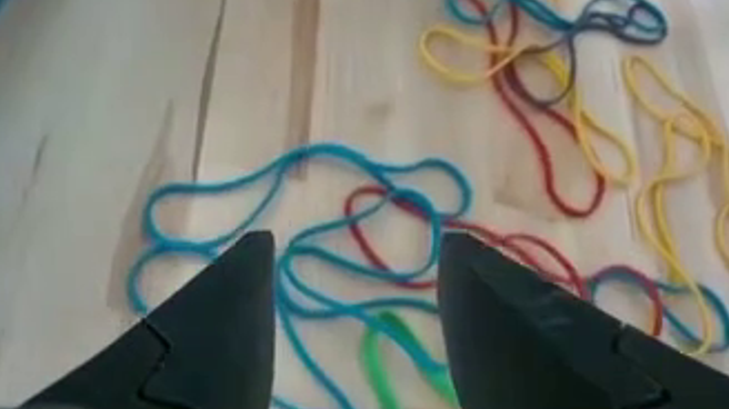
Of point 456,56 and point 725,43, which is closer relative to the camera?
point 456,56

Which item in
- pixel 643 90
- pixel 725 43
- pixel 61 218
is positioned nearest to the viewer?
pixel 61 218

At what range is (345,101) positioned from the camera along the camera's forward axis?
31.1 cm

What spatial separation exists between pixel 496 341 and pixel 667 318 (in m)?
0.283

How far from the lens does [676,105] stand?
1.347 ft

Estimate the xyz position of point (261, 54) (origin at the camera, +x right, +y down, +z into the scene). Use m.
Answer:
(-0.045, -0.064, 0.301)

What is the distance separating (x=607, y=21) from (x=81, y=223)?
314mm

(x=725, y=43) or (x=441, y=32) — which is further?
(x=725, y=43)

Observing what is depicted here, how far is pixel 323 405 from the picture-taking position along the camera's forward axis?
25.4 centimetres

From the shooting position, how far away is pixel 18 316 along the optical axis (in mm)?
221

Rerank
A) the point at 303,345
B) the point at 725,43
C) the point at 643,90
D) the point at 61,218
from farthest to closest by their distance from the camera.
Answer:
the point at 725,43 → the point at 643,90 → the point at 303,345 → the point at 61,218

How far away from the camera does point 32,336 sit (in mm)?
220

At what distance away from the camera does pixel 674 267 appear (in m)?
0.355

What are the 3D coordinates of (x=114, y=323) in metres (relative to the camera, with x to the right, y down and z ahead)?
(-0.082, 0.039, 0.233)

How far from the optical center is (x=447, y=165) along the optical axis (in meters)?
0.320

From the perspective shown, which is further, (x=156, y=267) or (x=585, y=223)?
(x=585, y=223)

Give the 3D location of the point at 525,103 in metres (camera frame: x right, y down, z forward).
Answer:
(0.078, -0.050, 0.360)

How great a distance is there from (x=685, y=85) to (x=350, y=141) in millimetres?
226

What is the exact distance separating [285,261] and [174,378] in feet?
0.672

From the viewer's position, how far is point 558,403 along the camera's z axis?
73 mm

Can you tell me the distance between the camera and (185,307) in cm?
7.8

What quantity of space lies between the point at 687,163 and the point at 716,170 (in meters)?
0.020

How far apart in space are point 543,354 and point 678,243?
0.319 metres
